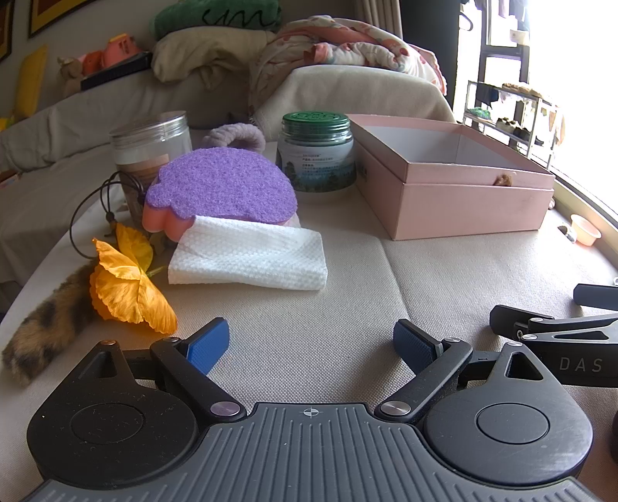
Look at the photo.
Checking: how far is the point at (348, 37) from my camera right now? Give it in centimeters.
49.9 cm

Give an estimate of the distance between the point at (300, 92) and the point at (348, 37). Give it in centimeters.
28.4 cm

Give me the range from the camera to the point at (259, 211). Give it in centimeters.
19.1 cm

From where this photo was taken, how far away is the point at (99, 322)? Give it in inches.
6.1 in

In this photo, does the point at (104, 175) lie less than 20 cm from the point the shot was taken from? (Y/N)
N

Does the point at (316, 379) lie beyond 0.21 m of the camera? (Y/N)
N

